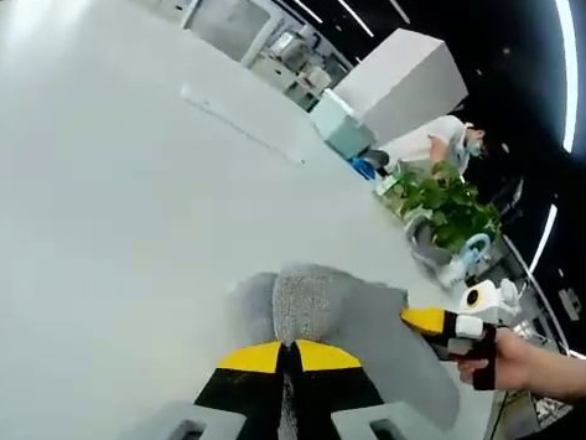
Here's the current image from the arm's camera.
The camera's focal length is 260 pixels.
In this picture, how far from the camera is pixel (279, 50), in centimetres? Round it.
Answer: 298 cm
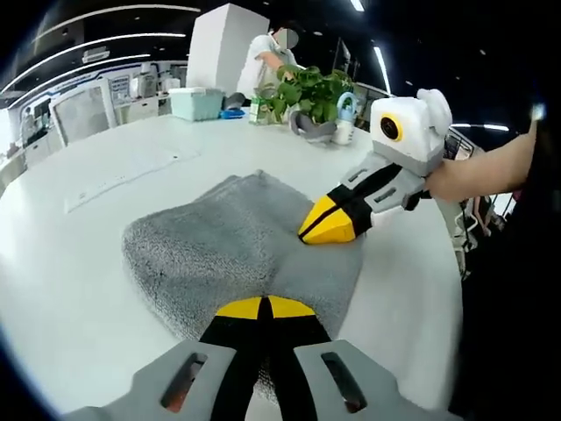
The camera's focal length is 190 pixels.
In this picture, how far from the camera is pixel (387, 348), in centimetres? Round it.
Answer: 10 cm
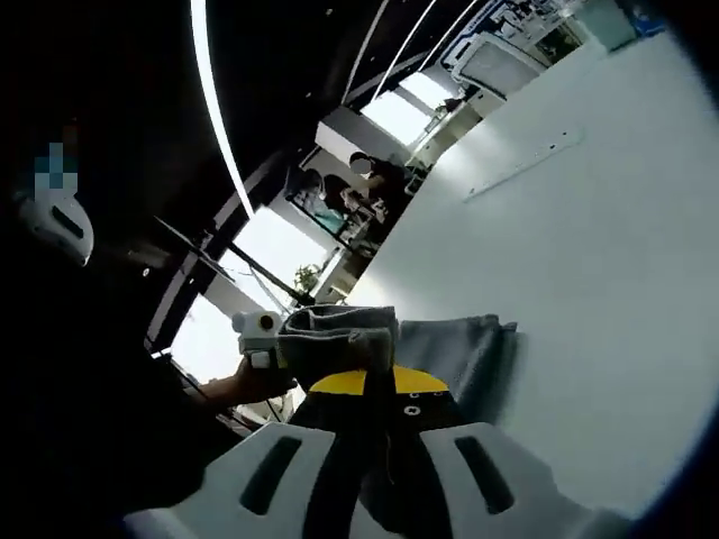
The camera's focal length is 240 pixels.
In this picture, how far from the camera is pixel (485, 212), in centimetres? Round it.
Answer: 33 cm
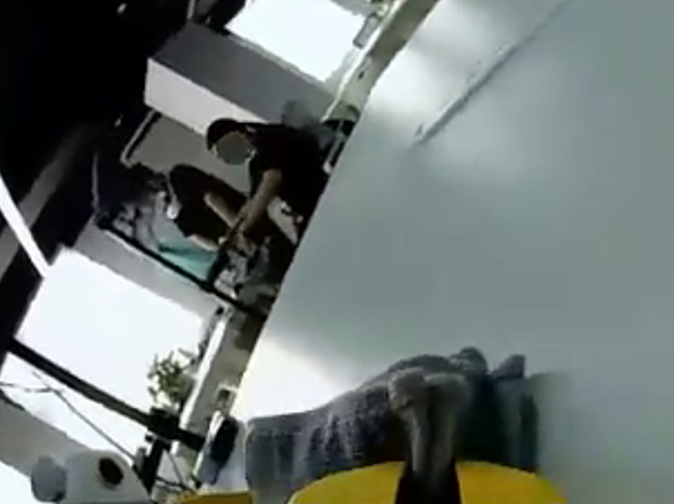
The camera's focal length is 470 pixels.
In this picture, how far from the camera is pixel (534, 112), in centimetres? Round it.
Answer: 23 cm
